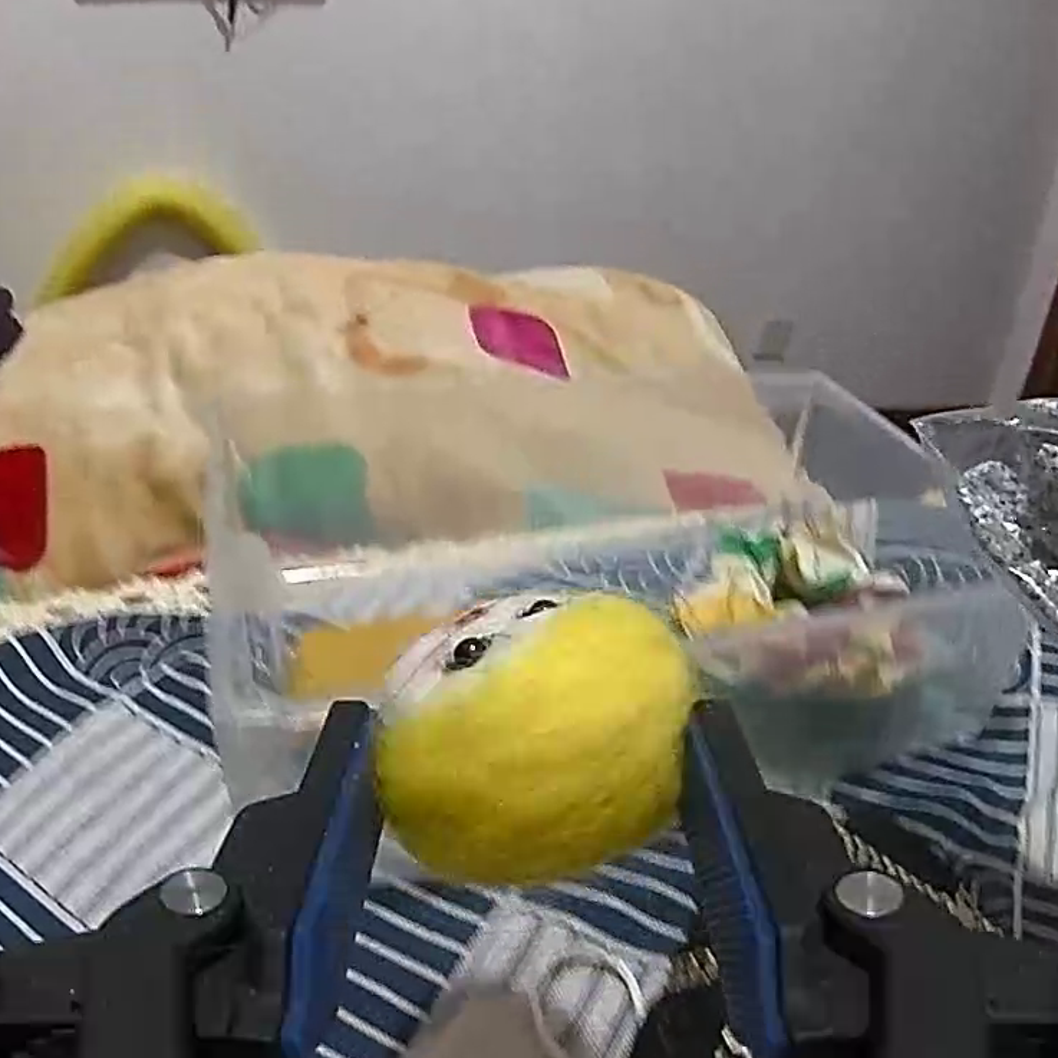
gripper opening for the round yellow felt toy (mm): 38
